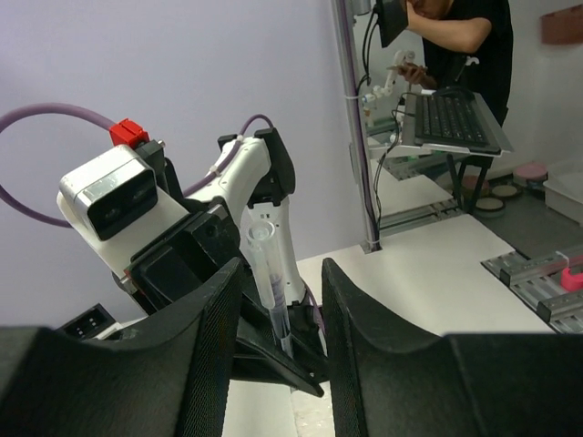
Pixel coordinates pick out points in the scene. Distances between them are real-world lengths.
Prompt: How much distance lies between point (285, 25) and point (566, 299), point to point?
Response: About 78.6 cm.

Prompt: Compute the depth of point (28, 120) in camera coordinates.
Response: About 74.2 cm.

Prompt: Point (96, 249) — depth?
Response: About 20.9 cm.

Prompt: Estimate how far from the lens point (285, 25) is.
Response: About 73.0 cm.

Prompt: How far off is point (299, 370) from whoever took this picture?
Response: About 20.9 cm.

